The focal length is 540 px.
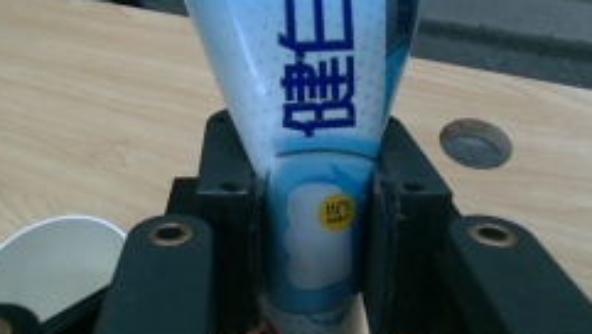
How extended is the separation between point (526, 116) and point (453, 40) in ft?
3.798

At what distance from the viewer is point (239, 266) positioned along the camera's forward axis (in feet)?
0.261

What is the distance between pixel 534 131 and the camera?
0.402 m

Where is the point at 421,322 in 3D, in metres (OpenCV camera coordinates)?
(0.018, 0.023, 0.083)

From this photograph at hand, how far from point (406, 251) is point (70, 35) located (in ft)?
1.648

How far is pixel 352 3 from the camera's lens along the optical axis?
7.7cm

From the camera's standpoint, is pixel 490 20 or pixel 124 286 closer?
pixel 124 286

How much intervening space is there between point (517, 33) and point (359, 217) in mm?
1542

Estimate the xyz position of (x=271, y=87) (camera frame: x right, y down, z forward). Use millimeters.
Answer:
(-4, -12, 79)

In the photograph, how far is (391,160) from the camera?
0.278 ft

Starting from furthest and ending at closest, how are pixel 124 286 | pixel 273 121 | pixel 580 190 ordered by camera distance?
pixel 580 190 → pixel 273 121 → pixel 124 286

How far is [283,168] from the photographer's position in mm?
82

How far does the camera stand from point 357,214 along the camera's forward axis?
0.086 metres

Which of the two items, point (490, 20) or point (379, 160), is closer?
point (379, 160)

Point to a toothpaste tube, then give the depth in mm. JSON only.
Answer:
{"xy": [310, 6], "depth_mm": 76}

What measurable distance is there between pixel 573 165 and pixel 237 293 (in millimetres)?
358

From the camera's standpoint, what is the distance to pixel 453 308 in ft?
0.247

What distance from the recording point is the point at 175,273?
0.063m
